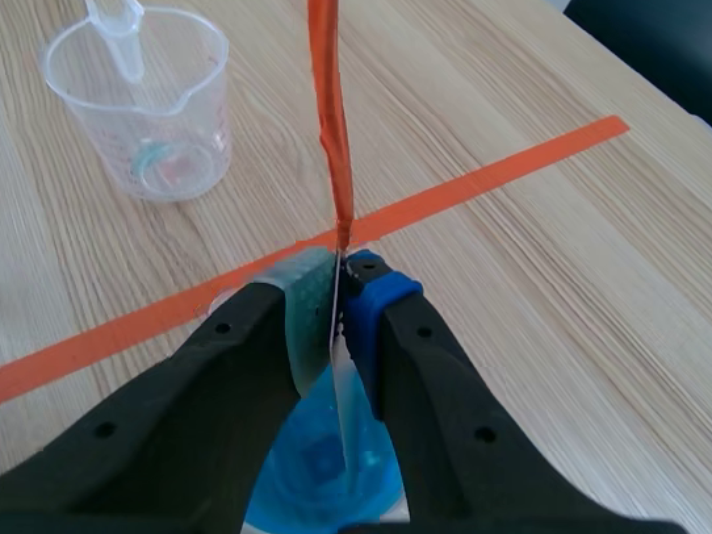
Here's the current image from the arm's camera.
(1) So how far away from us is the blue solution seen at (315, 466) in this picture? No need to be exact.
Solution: 24 centimetres
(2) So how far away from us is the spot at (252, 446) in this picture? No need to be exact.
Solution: 9 centimetres
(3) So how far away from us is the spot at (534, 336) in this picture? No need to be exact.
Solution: 30 centimetres
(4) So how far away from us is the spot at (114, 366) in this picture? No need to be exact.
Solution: 28 centimetres
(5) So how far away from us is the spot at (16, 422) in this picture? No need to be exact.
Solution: 26 centimetres
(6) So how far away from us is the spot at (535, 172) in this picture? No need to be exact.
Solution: 36 centimetres
